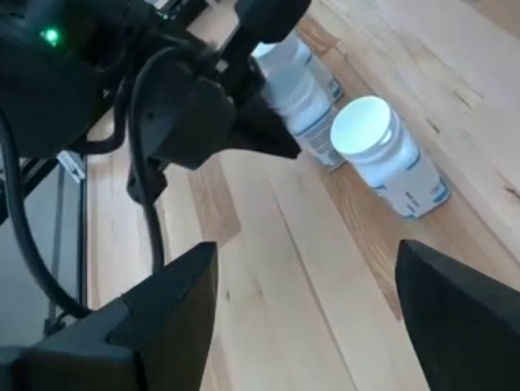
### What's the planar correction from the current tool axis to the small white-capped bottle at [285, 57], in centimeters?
Move 0.3 centimeters to the right and 3.1 centimeters up.

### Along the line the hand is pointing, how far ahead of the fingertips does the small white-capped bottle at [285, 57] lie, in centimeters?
About 23.7 centimeters.

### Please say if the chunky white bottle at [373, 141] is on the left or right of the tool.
From what I can see, right.

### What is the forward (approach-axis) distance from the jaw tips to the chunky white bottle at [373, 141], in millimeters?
143 millimeters.

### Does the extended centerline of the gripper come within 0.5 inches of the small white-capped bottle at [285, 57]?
no

